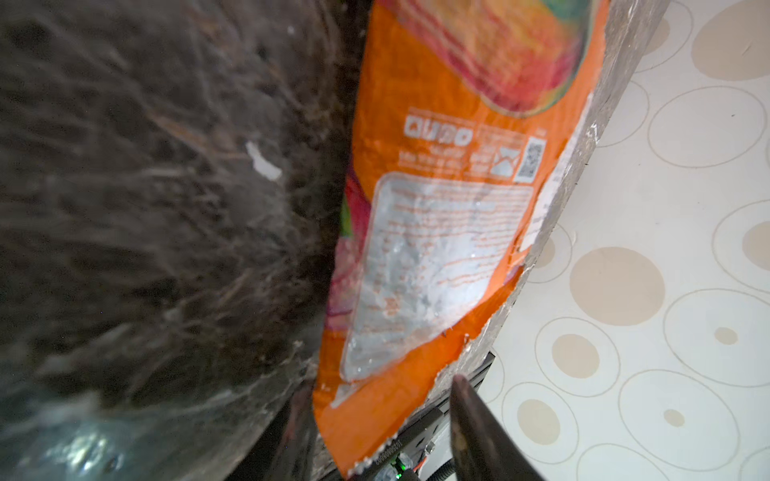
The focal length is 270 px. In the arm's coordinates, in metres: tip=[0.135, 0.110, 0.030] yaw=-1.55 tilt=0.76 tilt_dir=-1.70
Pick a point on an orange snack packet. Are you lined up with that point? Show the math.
Orange snack packet: pixel (479, 75)
Going straight down, the gripper lands at: (337, 342)
Offset right in the image ~ 0.021 m
Offset up in the image ~ 0.090 m
Image right, in the arm's axes = (cos(yaw), sin(yaw)) = (cos(-1.55), sin(-1.55)) = (0.021, -1.000)
Image up, in the arm's axes = (-sin(yaw), cos(yaw)) = (1.000, 0.021)
Move = offset right * image right + offset up * image up = 0.021 * (0.021, -1.000) + 0.090 * (1.000, 0.021) = (0.090, -0.019) m
Goal = tip + move = (0.135, 0.110) + (0.090, -0.019) = (0.225, 0.091) m
Length of the move = sqrt(0.090**2 + (-0.019)**2) = 0.092 m
Lined up (within 0.02 m)? 0.092 >= 0.02, so no
